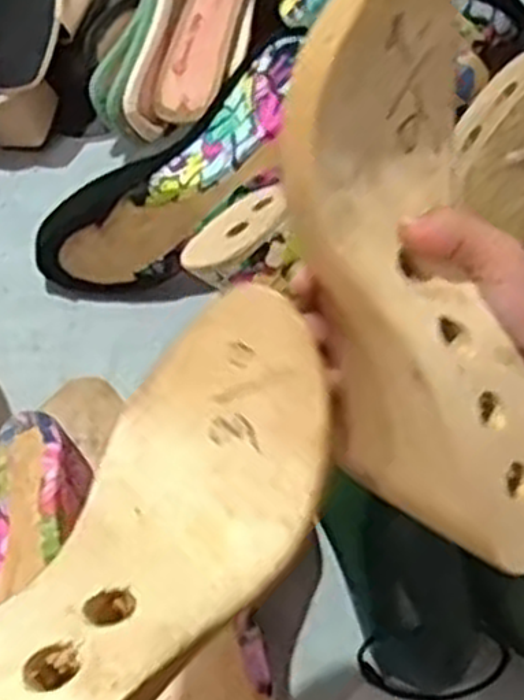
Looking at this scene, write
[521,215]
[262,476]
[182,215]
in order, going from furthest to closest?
1. [182,215]
2. [521,215]
3. [262,476]

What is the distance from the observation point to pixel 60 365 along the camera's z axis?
2.206 ft

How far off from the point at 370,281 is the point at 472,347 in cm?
5.1

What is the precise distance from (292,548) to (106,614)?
6.6cm

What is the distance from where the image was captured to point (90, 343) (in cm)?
68.0

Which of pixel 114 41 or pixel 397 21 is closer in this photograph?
pixel 397 21

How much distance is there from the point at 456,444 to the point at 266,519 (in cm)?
8.0

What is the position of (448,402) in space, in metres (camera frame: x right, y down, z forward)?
(0.069, 0.019, 0.385)

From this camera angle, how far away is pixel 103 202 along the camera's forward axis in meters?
0.66

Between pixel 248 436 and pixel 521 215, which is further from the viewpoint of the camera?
pixel 521 215

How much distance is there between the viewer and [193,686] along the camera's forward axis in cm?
46.1

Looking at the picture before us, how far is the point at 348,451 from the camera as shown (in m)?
0.43

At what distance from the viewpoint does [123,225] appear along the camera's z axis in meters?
0.66

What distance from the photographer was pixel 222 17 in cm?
73.3

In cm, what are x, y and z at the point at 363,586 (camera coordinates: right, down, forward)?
(5.5, 13.1, 57.1)

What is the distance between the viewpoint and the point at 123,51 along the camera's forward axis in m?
0.74

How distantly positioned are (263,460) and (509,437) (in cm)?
10.0

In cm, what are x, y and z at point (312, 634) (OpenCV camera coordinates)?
(2.8, 16.3, 58.5)

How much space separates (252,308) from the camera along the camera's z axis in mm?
389

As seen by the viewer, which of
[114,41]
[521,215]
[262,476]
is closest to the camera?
[262,476]

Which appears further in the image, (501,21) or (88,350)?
(501,21)

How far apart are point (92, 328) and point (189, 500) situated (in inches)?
13.13

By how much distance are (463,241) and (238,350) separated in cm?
9.9
